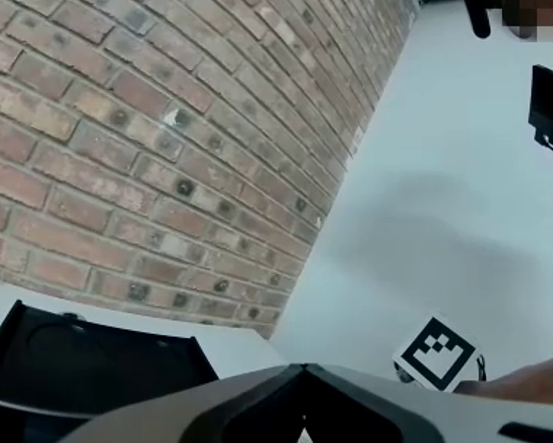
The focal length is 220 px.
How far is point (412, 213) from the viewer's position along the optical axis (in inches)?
22.08

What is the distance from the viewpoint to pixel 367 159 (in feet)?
2.399

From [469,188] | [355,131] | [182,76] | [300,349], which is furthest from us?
[355,131]

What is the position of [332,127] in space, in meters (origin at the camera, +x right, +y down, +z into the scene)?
(0.172, -0.304, 0.677)

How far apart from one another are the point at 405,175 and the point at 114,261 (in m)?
0.782

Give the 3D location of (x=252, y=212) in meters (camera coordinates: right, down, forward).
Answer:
(-0.061, -0.024, 0.562)

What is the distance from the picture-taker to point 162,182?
0.421m

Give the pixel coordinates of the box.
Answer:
[70,372]

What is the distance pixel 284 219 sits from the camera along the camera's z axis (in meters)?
0.630

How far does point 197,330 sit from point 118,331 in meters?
0.274

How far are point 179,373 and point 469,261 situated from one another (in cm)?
62.1

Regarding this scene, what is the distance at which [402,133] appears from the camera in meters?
0.683

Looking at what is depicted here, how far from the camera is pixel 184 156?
0.438 meters

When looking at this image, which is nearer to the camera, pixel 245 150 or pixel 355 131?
pixel 245 150

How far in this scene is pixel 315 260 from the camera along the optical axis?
0.703 m

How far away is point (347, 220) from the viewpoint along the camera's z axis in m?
0.687

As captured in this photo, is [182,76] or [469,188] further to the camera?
[469,188]

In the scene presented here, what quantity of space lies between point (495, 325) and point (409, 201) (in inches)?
15.71
